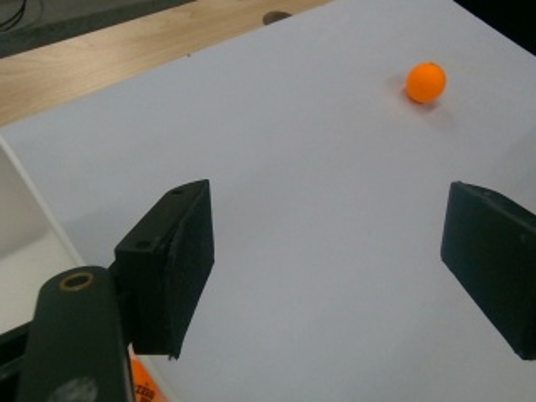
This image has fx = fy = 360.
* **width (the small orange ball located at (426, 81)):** 3.8 cm
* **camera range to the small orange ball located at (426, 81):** 36.8 cm
